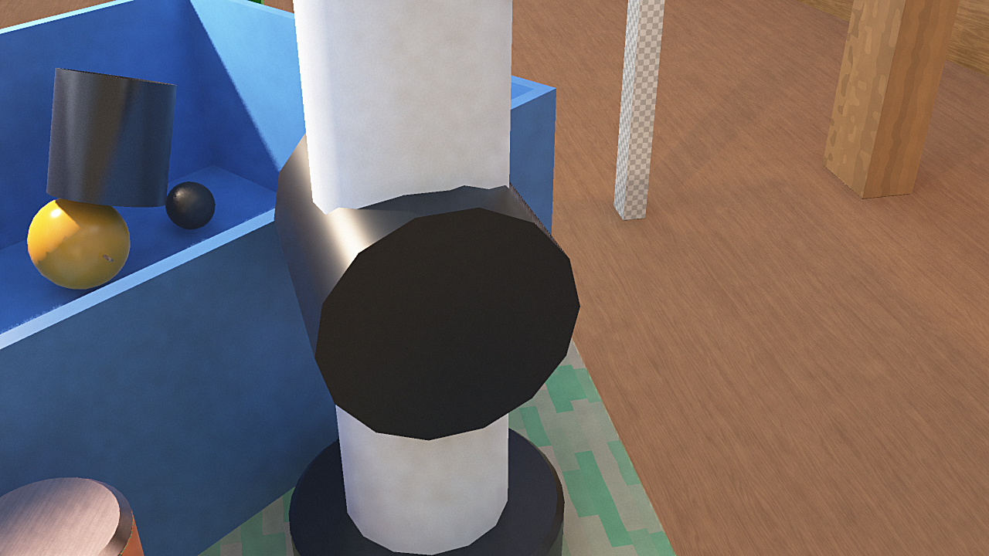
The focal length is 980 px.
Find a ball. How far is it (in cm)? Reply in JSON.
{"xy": [190, 205], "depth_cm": 79.9}
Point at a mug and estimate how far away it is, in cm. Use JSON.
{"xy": [110, 139], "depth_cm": 68.5}
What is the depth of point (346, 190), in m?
0.382
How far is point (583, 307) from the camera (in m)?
2.168
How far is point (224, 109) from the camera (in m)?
0.880
